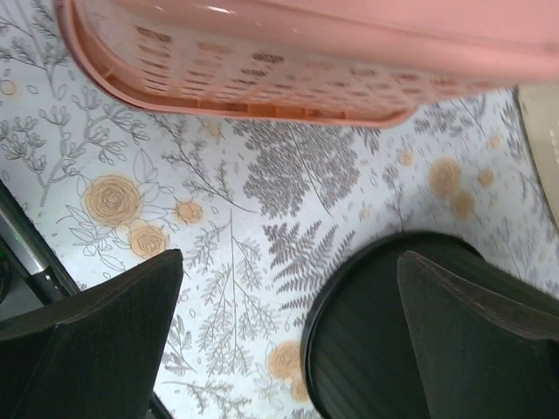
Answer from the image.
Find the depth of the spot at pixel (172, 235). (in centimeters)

30.5 cm

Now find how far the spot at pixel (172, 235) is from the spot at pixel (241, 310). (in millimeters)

92 mm

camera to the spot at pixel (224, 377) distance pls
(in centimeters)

34.5 cm

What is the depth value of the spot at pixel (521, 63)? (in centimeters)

16.0 cm

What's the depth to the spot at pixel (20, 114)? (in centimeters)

25.9 cm

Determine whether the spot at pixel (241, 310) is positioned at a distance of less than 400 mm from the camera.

yes

